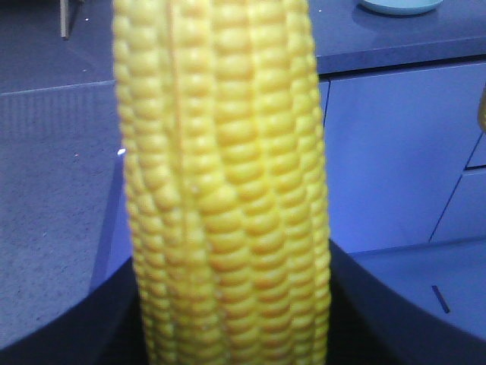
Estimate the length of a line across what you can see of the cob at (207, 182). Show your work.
Real size ≈ 4.4 cm
Edges: (126, 187), (324, 175)
Size in pixels = √((324 − 126)² + (187 − 175)²) = 198 px
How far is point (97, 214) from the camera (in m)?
0.495
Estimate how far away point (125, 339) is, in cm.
7.7
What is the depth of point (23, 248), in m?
0.448
